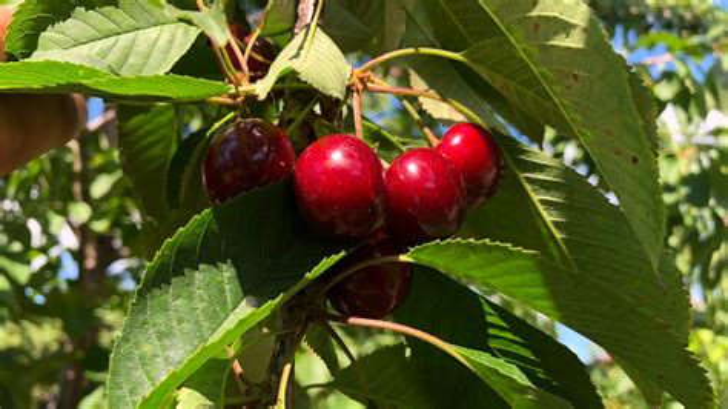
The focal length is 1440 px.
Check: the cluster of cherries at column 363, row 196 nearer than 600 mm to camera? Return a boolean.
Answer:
True
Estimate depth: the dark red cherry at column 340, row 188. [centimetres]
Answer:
33.9 cm.
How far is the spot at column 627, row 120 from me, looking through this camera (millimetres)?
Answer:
354 mm.
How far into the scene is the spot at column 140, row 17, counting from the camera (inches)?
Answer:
14.3 in.
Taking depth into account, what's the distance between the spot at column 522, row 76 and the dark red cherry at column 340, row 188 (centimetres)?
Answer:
6.9 cm.
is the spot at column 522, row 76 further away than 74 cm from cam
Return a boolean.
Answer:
False
